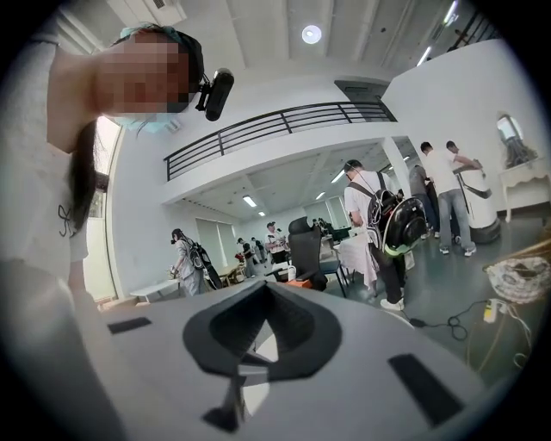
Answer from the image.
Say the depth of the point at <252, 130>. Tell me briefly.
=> Maybe 2.6 meters.
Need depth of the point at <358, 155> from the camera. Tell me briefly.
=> 3.2 meters from the camera.
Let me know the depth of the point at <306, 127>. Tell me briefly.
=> About 2.5 meters from the camera.
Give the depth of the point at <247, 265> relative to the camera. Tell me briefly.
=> Close to 4.4 meters.
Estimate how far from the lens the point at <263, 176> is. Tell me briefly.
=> Depth: 3.3 meters.
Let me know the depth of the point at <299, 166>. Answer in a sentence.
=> Its depth is about 3.2 meters.
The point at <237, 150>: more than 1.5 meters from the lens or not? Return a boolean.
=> true
